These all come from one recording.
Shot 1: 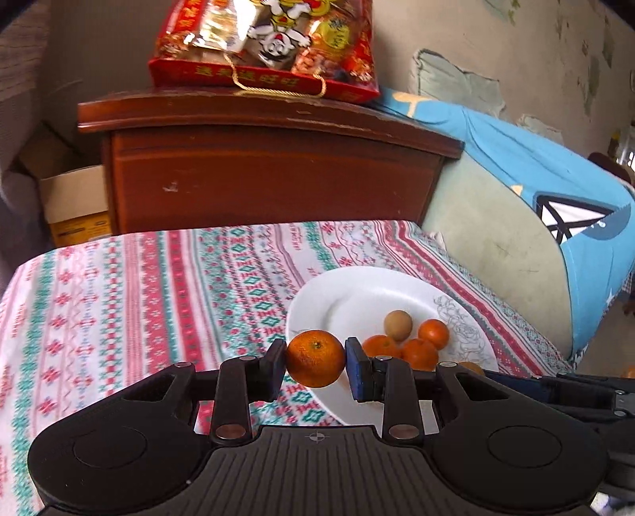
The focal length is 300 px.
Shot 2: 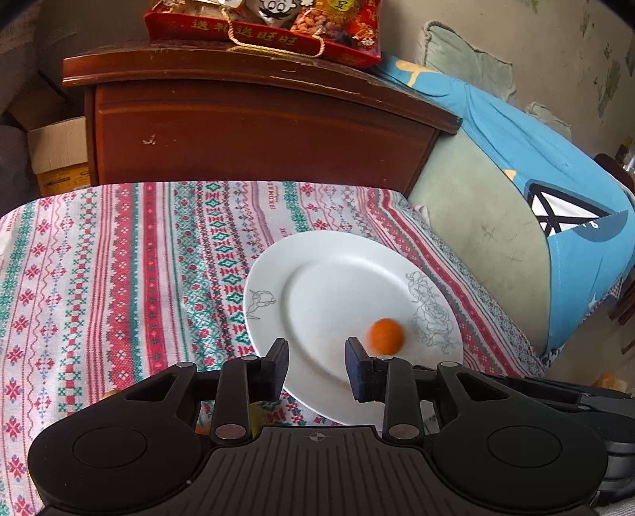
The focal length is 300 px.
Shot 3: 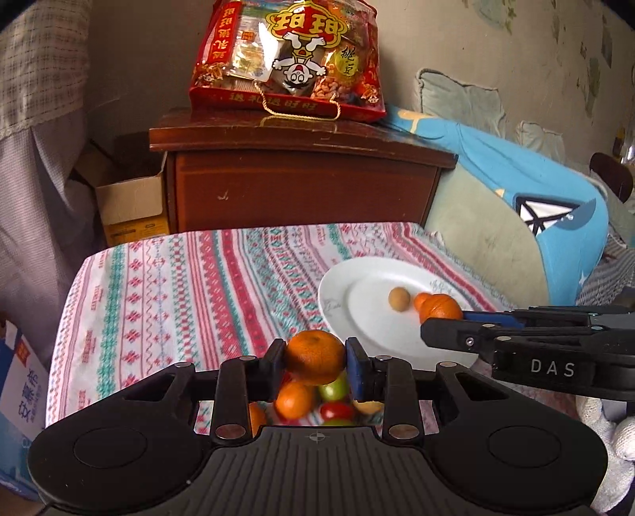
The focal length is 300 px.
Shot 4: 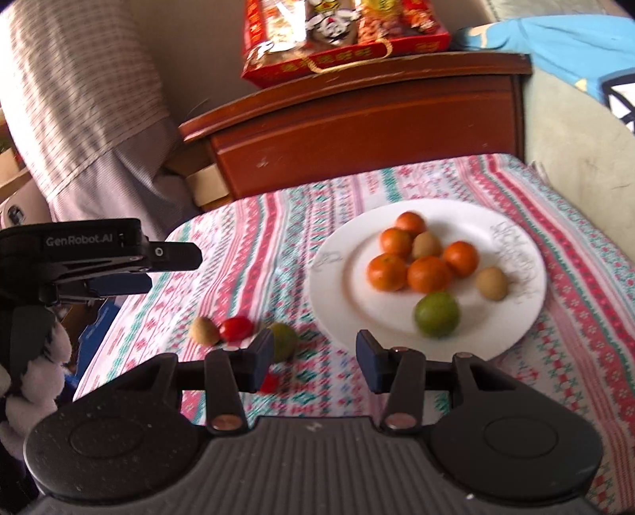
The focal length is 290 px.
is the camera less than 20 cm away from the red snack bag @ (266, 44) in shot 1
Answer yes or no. No.
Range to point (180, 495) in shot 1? Approx. 3.8 cm.
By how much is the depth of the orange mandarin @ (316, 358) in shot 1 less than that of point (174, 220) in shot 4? 43.5 cm.
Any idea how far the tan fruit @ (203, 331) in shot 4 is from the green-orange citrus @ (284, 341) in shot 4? Approx. 8.0 cm.
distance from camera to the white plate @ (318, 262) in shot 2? Approx. 28.5 cm.
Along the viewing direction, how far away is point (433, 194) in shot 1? Approx. 45.4 cm.
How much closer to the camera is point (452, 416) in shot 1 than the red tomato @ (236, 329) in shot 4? 17.4 cm.
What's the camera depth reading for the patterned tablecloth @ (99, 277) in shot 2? Approx. 20.0 cm.
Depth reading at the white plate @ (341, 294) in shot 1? Approx. 28.9 cm.
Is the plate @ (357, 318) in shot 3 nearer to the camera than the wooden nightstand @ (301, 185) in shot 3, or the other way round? The plate.
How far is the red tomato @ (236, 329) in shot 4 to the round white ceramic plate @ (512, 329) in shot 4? Approx. 21.3 cm.
